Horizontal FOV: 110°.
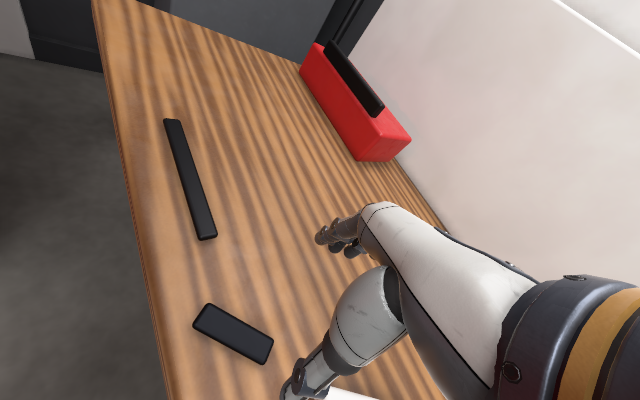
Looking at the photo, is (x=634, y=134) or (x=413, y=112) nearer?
(x=634, y=134)

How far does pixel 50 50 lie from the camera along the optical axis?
1.331 m

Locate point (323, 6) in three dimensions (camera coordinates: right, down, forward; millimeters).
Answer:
(23, -1274, 1485)

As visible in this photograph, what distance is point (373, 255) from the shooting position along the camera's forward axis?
117mm

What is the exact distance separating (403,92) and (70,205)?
1570 mm

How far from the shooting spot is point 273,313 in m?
0.348

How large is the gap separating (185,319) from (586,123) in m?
0.968

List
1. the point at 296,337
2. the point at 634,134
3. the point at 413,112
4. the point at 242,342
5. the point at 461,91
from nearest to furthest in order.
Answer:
the point at 242,342 → the point at 296,337 → the point at 634,134 → the point at 461,91 → the point at 413,112

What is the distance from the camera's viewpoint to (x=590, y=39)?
0.560 m

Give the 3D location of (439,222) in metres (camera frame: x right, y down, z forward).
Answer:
(0.456, 0.086, 0.860)

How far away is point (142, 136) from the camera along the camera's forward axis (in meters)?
0.393

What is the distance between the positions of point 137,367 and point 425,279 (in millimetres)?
1267

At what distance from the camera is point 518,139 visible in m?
0.675

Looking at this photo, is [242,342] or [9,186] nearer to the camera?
[242,342]

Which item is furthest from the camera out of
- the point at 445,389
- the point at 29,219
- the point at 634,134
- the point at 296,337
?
the point at 29,219

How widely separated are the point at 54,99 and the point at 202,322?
5.974 feet

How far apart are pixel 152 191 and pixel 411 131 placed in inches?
34.34

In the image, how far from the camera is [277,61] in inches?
34.49

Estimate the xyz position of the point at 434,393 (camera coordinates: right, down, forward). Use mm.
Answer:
(216, 364, 425)

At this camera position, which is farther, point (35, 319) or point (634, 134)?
point (35, 319)

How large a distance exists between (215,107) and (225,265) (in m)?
0.386

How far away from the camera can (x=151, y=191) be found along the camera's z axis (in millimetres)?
350

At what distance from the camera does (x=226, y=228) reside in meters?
0.383
